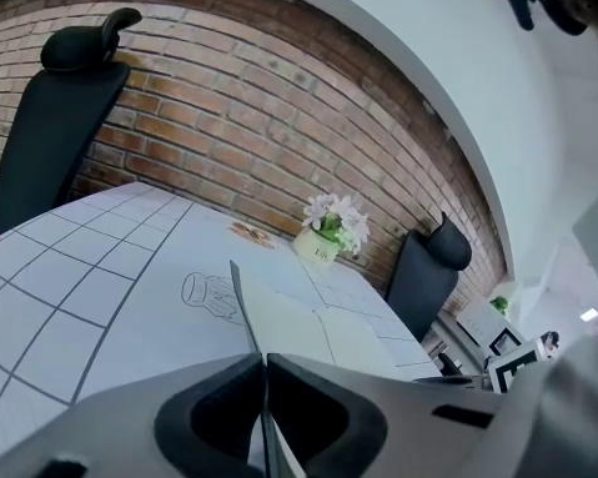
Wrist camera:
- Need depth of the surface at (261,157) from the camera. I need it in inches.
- Around 20.8 in.
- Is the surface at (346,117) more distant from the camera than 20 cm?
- yes
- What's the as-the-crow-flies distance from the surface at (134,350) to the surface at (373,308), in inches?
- Around 19.6 in, point to point.
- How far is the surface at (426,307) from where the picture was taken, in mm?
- I'd estimate 797 mm.
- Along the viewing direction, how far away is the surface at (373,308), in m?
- 0.461 m.
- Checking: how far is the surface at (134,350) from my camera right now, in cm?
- That's 9.4 cm.
